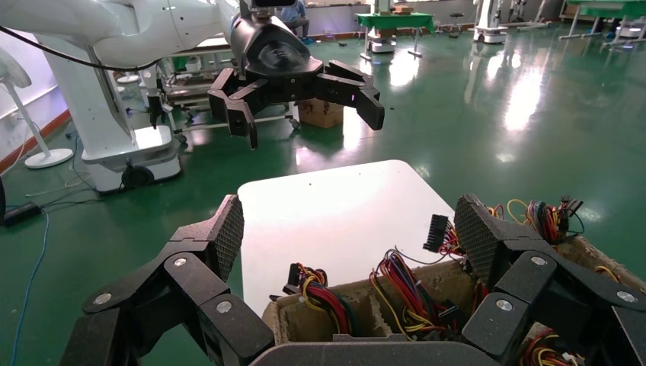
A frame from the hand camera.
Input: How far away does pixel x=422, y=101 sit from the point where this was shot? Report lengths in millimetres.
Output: Maybe 3648 mm.
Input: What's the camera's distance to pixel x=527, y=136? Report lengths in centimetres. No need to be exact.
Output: 283 cm.
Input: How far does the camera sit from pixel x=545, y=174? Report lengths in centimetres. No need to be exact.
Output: I'd say 233 cm.
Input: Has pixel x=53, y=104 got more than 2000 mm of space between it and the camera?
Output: yes
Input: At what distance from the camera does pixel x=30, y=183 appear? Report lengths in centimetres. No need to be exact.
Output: Depth: 251 cm.
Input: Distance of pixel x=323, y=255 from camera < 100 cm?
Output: yes
